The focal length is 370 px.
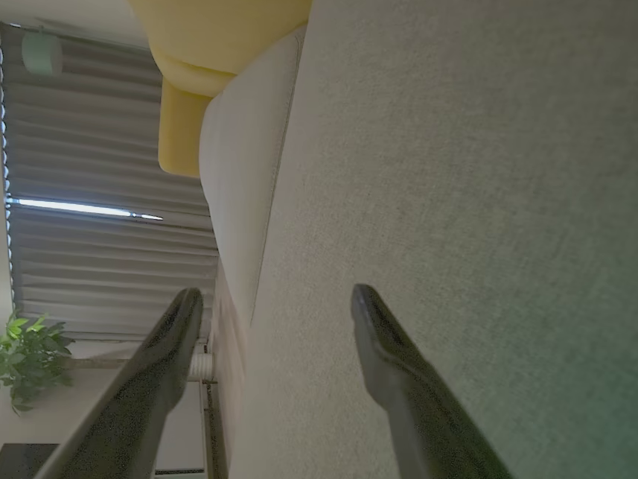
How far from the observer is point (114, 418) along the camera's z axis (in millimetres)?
59

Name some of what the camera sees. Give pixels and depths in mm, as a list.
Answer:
- potted plant [24,358]: 2635 mm

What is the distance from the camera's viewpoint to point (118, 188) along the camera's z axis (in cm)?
341.0

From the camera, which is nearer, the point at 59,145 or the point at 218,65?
the point at 218,65

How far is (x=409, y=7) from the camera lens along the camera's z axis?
0.638 ft

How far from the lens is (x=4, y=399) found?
2.687 m

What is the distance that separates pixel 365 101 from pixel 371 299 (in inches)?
6.18

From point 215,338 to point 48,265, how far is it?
1883 mm

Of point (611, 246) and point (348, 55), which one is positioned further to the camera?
point (348, 55)

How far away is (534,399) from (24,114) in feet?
13.477

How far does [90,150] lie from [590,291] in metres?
3.928

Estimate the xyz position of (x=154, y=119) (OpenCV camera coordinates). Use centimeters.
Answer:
(-153.8, -112.7, 334.5)

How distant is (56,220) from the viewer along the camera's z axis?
331.0cm

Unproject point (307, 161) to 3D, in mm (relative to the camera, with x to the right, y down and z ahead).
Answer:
(-10, -62, 298)

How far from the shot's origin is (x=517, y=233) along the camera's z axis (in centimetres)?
12.6

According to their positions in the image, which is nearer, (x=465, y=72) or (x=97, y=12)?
(x=465, y=72)

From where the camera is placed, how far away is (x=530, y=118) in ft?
0.417

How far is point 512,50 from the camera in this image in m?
0.136
